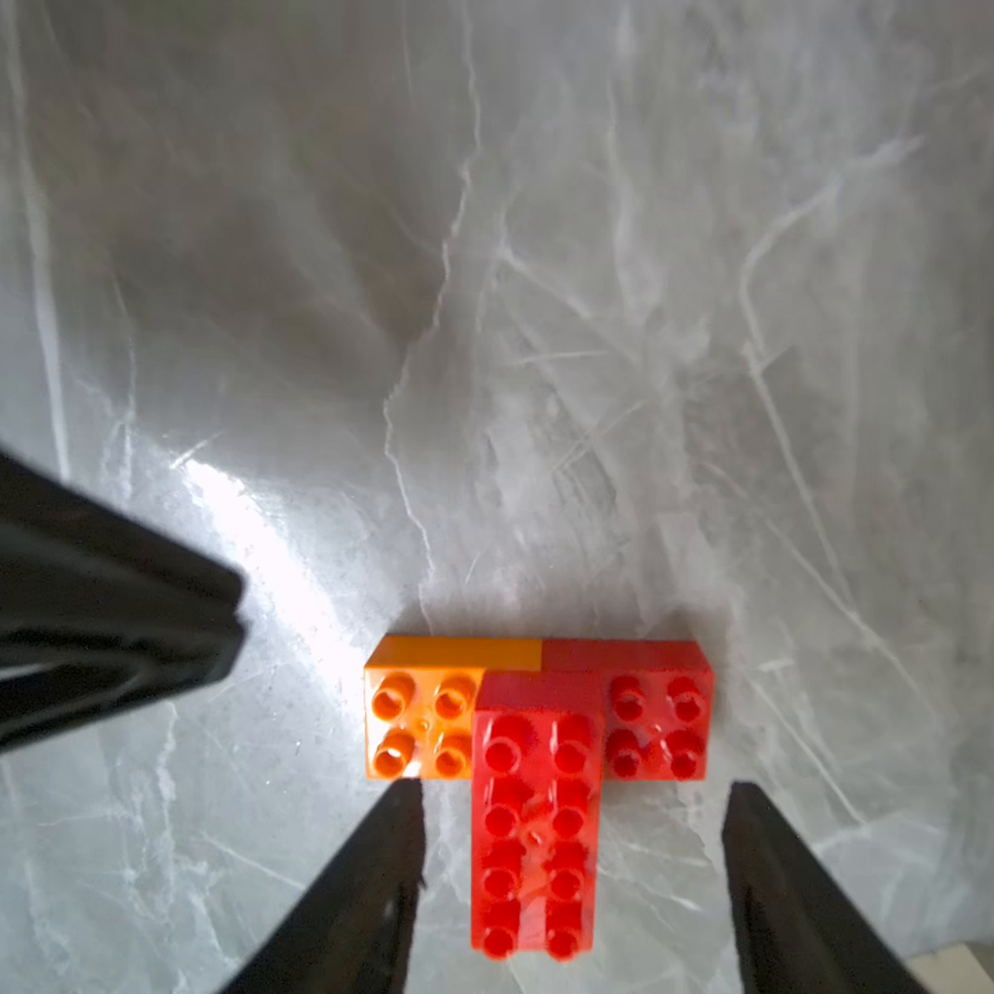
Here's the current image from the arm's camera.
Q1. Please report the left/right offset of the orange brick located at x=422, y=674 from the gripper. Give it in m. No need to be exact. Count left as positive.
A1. 0.04

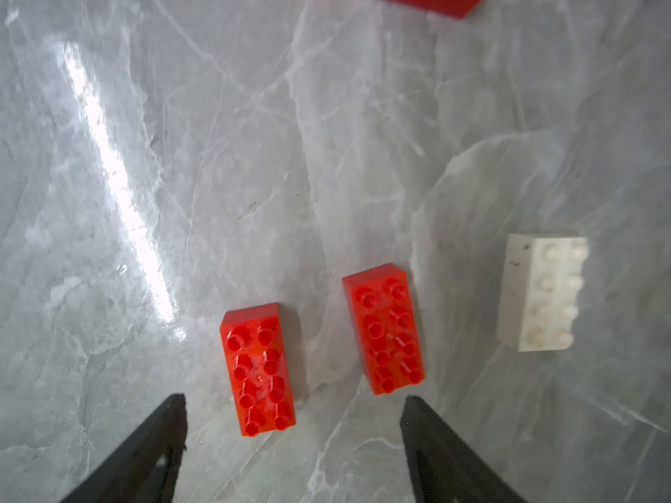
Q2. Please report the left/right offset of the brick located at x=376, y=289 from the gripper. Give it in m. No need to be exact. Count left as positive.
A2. -0.04

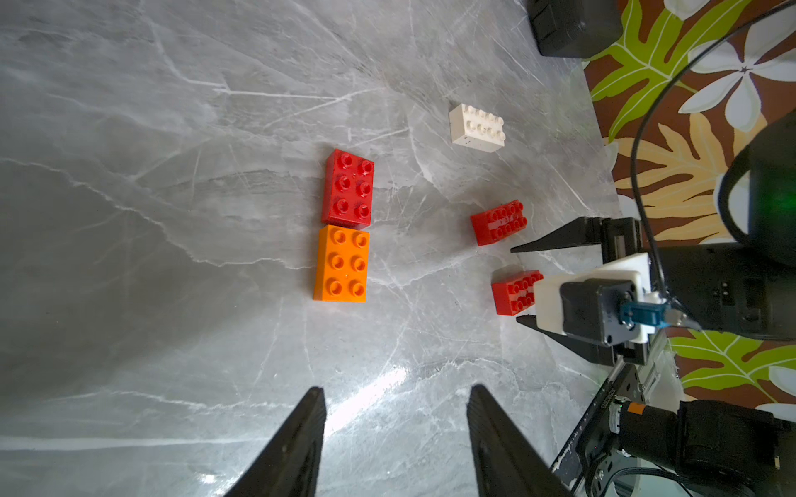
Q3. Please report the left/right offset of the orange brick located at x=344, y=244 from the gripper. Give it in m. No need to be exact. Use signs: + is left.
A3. 0.03

